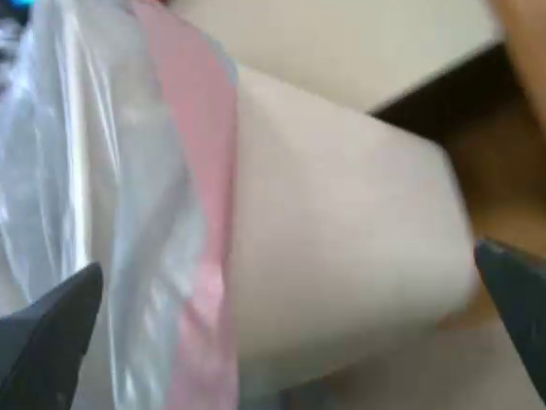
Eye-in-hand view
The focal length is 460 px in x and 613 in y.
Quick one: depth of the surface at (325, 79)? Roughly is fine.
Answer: Depth: 39 cm.
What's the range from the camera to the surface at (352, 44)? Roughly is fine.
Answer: The camera is 37 cm from the surface at (352, 44).
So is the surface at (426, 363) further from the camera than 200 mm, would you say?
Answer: Yes.
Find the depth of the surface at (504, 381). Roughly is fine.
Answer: 47 cm, roughly.
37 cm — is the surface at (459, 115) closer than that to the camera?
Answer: No.
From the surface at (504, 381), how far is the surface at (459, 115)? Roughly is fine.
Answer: That's roughly 25 cm.
